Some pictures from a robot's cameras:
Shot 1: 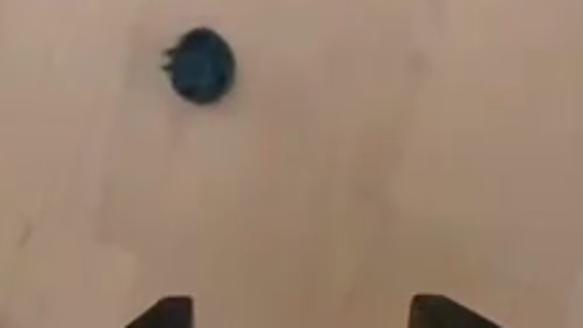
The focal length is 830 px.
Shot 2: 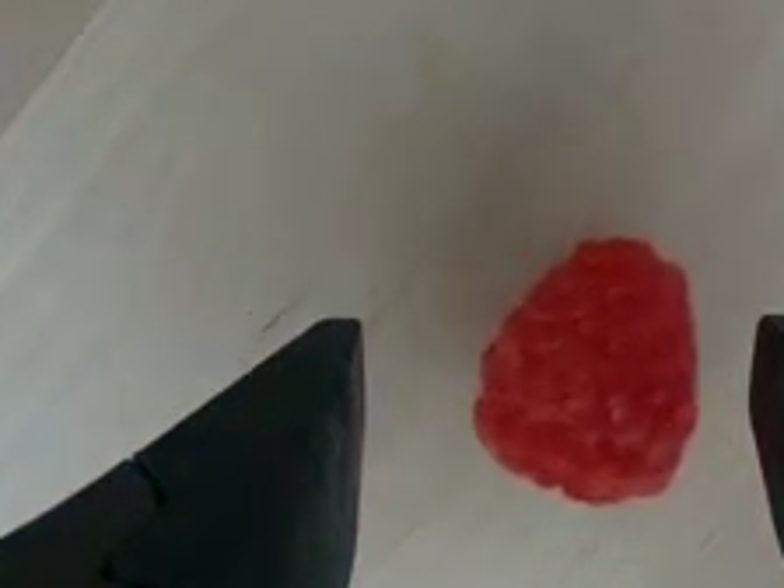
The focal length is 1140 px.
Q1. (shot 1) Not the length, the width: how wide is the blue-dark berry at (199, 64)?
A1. 0.015 m

